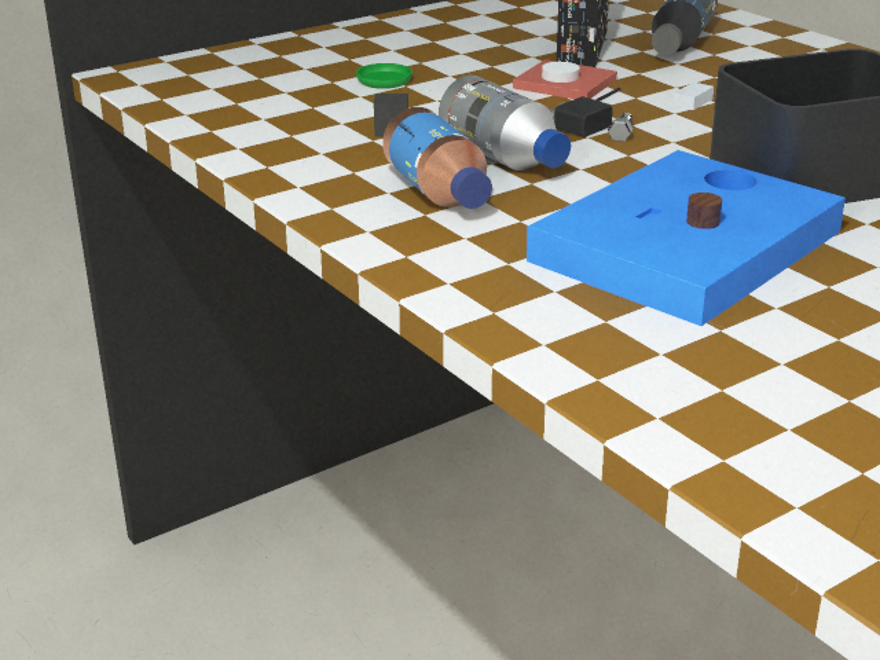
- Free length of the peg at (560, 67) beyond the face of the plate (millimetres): 10
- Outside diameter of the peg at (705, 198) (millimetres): 24
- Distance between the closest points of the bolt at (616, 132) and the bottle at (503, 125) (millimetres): 76
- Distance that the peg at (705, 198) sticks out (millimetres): 19
